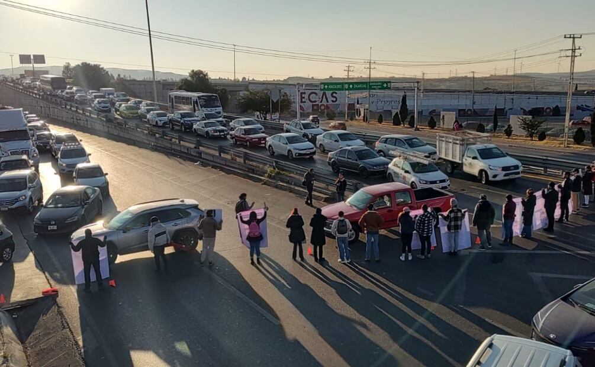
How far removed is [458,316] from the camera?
30.9 feet

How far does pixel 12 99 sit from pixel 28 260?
246 feet

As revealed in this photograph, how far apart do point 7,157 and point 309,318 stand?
21.6m

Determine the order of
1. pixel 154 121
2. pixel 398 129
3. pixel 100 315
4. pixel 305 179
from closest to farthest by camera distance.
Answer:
pixel 100 315
pixel 305 179
pixel 154 121
pixel 398 129

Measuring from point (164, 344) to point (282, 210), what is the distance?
33.2 feet

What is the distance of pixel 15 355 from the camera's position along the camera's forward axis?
327 inches

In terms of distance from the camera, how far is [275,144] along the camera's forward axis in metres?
30.0

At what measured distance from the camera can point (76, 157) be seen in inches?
1022

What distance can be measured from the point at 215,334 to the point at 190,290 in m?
2.37

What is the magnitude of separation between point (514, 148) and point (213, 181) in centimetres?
2425

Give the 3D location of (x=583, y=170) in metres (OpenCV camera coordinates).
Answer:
(11.40, -0.51, 18.80)

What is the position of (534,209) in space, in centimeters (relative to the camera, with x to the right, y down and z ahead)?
(745, 83, 1479)

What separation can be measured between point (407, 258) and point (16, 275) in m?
10.5

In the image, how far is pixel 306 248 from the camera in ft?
45.9

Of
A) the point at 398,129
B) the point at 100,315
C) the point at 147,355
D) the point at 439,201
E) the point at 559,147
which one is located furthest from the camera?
the point at 398,129

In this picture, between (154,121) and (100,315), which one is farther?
(154,121)

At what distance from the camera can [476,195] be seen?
19641 mm

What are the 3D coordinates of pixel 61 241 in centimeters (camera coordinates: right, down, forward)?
(-769, 190, 1535)

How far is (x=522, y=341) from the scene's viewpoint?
5812 millimetres

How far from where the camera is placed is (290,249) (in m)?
13.9

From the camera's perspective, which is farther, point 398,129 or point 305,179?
point 398,129

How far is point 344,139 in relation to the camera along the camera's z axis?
2966 cm

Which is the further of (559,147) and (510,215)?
(559,147)
